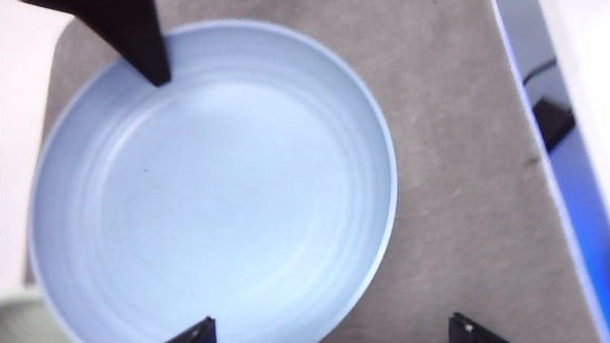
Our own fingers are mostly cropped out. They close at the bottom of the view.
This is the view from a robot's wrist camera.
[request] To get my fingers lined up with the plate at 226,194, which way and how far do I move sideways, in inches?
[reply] left 2.3 inches
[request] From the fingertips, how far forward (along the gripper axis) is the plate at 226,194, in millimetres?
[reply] 137 millimetres
